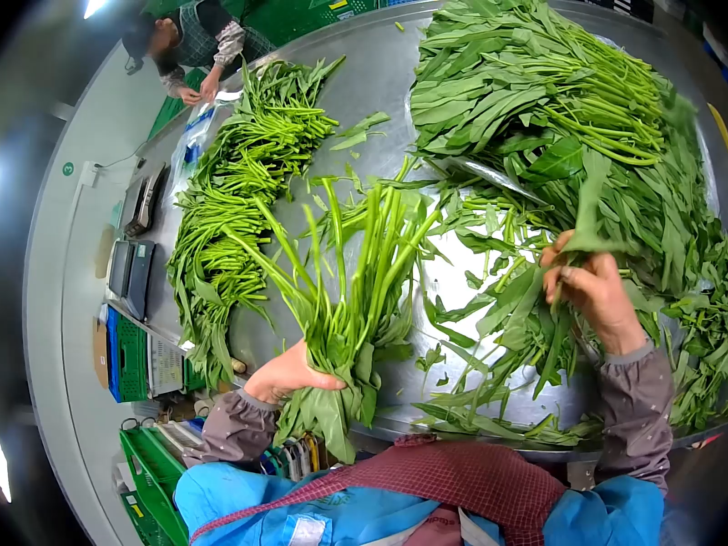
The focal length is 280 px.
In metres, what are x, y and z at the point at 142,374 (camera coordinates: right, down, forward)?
(-1.408, 0.632, 1.268)

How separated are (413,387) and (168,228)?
112.0cm

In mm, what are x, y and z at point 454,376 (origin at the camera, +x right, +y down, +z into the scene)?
(145, 164, 407)

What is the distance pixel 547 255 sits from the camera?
0.23m

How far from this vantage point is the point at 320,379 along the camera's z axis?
30.6cm

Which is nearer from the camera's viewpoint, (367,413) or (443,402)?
(367,413)

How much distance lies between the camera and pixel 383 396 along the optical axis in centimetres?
45.3

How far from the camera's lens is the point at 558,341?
1.012 ft

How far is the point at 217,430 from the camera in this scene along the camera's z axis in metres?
0.27

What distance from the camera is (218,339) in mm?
595

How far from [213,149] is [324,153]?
0.30 metres

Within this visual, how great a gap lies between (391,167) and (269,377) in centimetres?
42.5

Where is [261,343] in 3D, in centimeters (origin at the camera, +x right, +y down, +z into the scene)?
(-26.0, 17.7, 65.8)

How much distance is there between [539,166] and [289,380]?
1.350ft

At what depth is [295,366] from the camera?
32.2 centimetres

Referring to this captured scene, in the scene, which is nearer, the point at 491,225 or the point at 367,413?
the point at 367,413

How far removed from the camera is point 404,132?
52.0cm

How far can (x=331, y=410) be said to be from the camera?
11.89 inches

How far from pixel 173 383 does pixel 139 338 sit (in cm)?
38.5

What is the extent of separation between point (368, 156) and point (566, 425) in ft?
2.05
